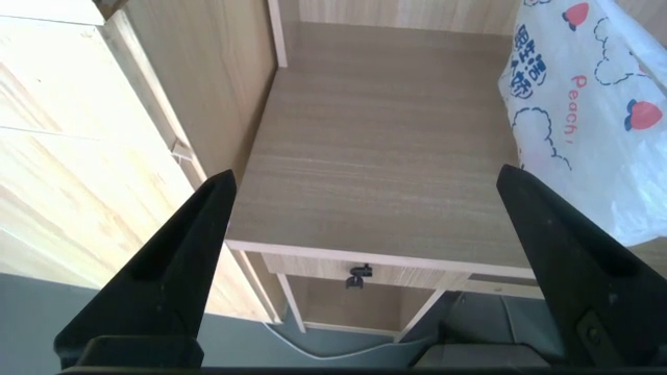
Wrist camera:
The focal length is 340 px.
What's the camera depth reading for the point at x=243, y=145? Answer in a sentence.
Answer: The camera sees the point at x=243, y=145 at a depth of 50.8 cm.
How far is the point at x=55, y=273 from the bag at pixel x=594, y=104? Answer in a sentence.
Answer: A string stretched from the point at x=55, y=273 to the bag at pixel x=594, y=104 would measure 124.6 cm.
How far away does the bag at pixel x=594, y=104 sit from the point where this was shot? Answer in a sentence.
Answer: The bag at pixel x=594, y=104 is at a depth of 35.6 cm.
